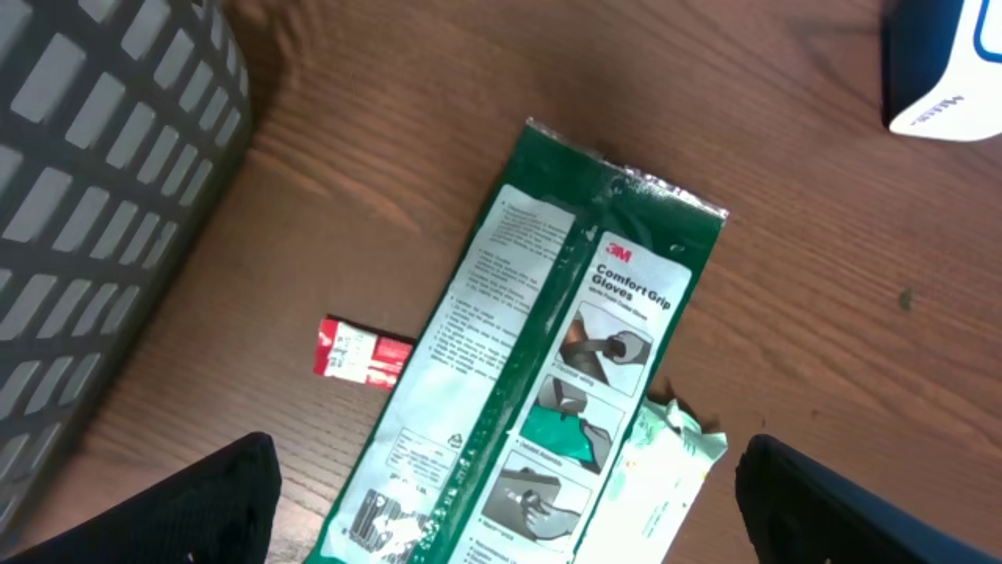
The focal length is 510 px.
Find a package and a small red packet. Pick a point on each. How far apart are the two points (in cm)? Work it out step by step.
Package: pixel (478, 478), depth ~ 28.3 cm
Small red packet: pixel (364, 353), depth ~ 30.9 cm
Offset across the image ~ 9.7 cm
Depth offset = 30.9 - 28.3 = 2.6 cm
Distance = sqrt(offset across the image**2 + depth offset**2) = sqrt(9.7**2 + 2.6**2) = 10.0 cm
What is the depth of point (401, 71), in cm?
33.7
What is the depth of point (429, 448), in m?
0.288
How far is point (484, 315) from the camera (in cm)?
29.8
